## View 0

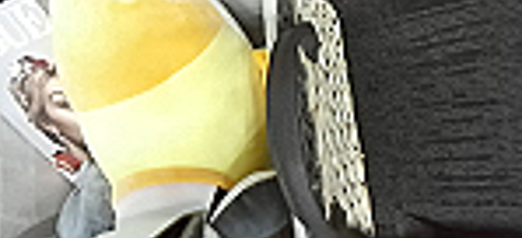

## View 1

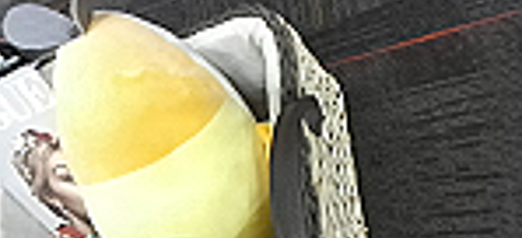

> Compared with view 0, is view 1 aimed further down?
no
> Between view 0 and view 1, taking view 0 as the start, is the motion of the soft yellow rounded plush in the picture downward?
yes
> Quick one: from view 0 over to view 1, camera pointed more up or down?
up
